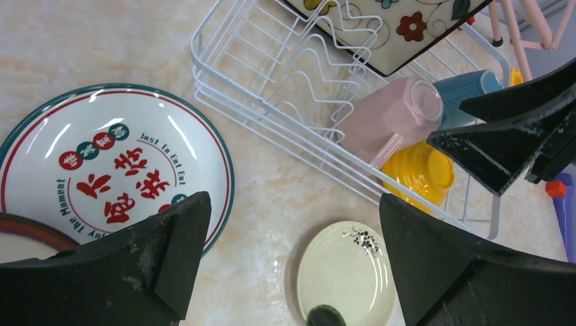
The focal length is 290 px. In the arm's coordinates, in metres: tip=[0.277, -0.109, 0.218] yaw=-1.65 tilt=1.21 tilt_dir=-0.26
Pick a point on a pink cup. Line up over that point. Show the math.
Pink cup: at (392, 120)
Spot straight below the gripper: (216, 227)
Offset right in the picture ~ 0.158 m
Offset up in the picture ~ 0.112 m
Picture right, in the arm's axes = (cos(yaw), sin(yaw)) = (cos(-1.65), sin(-1.65)) = (-0.079, -0.997)
Picture up, in the arm's axes = (-sin(yaw), cos(yaw)) = (0.997, -0.079)
Move = offset right * picture right + offset up * picture up = 0.158 * (-0.079, -0.997) + 0.112 * (0.997, -0.079) = (0.099, -0.166) m
Target = tip + move = (0.277, -0.109) + (0.099, -0.166) = (0.376, -0.275) m
Distance to move = sqrt(0.099**2 + (-0.166)**2) = 0.193 m
Lined up already (within 0.02 m)? 0.193 >= 0.02, so no
